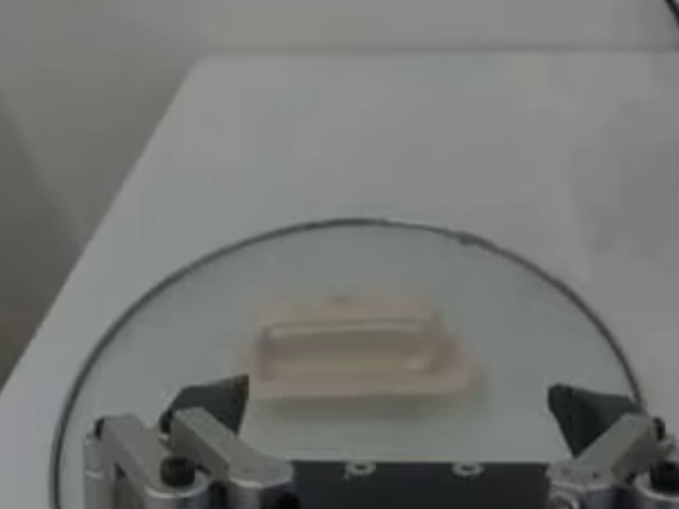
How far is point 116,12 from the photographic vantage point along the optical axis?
2.191 ft

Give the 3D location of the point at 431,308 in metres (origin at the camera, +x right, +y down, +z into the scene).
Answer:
(0.042, 0.025, 0.344)

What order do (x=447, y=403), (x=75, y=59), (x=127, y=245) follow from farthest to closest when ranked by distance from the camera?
(x=75, y=59) → (x=127, y=245) → (x=447, y=403)

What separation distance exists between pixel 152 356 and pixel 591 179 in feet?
1.02

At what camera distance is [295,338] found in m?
0.34

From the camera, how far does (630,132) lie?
1.809 ft

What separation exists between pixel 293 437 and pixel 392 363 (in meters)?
0.06

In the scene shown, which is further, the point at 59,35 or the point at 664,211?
the point at 59,35

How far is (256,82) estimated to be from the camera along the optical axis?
641 millimetres

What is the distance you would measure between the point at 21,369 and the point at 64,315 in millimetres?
40

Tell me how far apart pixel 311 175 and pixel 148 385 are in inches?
8.01

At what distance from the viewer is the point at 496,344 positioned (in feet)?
1.28

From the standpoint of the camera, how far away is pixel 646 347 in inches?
15.39

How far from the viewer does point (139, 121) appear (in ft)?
2.41

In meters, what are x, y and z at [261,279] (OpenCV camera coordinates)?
(-0.045, 0.014, 0.439)

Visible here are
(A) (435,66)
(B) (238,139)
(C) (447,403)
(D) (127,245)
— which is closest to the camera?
(C) (447,403)

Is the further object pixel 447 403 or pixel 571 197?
pixel 571 197

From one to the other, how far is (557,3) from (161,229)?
399mm

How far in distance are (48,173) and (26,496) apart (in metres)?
0.50

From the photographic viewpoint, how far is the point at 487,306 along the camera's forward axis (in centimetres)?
41.3

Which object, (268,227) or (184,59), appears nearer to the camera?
(268,227)

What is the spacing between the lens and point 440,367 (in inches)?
13.68

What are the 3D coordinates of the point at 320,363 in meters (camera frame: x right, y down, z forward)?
(-0.009, 0.050, 0.347)
